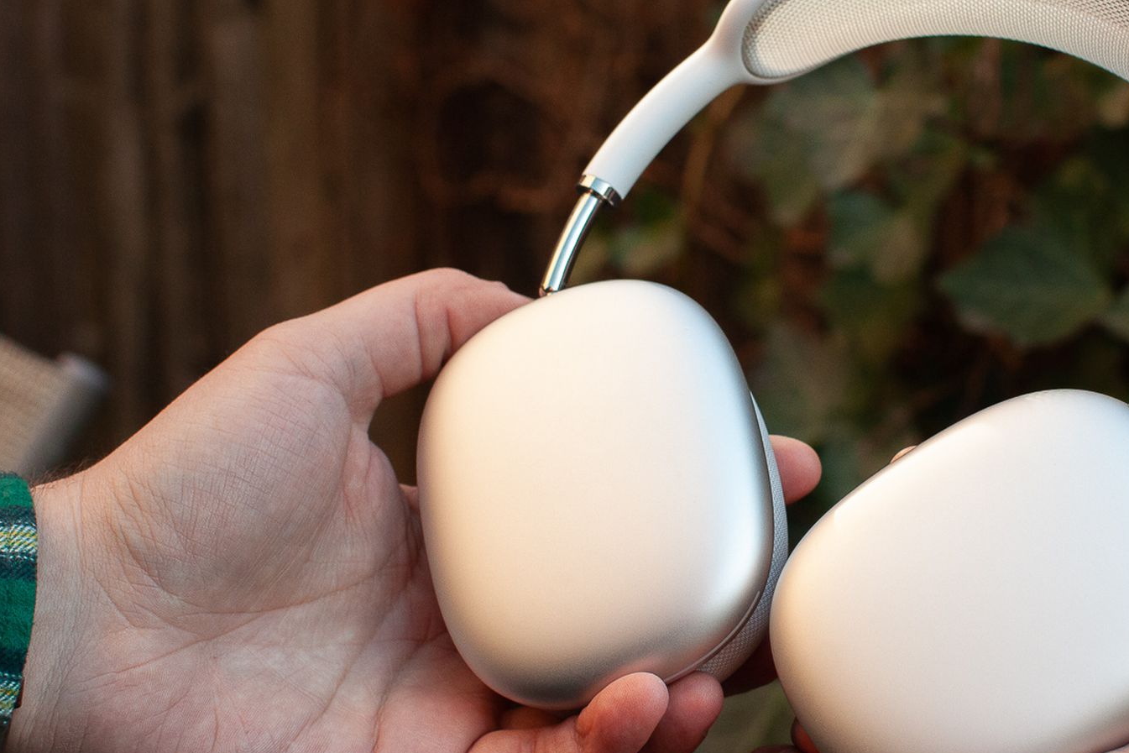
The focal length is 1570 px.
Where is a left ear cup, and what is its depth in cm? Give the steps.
Pixel: (598, 494)
Edges: (582, 703), (602, 281)
Size in pixels = √((602 - 582)² + (703 - 281)²) = 422 px
Actual size ≈ 8.9 cm
Depth = focal length · actual size / size in pixels = 1570 · 8.9 / 422 = 33.1 cm
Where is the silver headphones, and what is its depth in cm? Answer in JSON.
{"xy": [934, 545], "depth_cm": 30.8}
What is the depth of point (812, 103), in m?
0.506
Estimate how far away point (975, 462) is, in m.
0.312
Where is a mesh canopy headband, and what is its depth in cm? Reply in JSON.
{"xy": [1015, 9], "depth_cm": 36.1}
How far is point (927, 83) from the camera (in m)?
0.497
